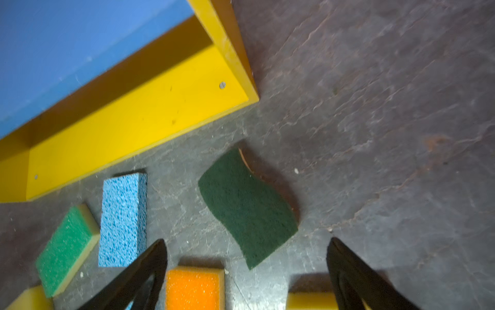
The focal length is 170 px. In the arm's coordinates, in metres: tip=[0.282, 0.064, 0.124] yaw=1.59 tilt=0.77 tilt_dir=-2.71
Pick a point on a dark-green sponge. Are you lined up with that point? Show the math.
Dark-green sponge: at (247, 207)
Going straight down, the gripper lands at: (275, 223)
Offset right in the picture ≈ -0.031 m
Offset up in the picture ≈ 0.015 m
Picture right, in the arm's axes = (cos(yaw), sin(yaw)) = (cos(1.59), sin(1.59)) = (-0.019, 1.000)
Picture up, in the arm's axes = (-sin(yaw), cos(yaw)) = (-1.000, -0.019)
Move = offset right * picture right + offset up * picture up = -0.031 * (-0.019, 1.000) + 0.015 * (-1.000, -0.019) = (-0.014, -0.031) m
New position = tip + move = (0.282, 0.064) + (-0.014, -0.031) = (0.268, 0.033) m
Distance to move = sqrt((-0.014)^2 + (-0.031)^2) = 0.034 m
Lined up (within 0.02 m)? 0.034 >= 0.02, so no
